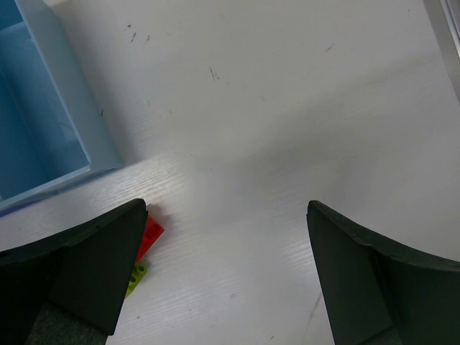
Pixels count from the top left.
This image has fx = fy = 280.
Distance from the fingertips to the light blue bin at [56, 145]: 8.4 inches.
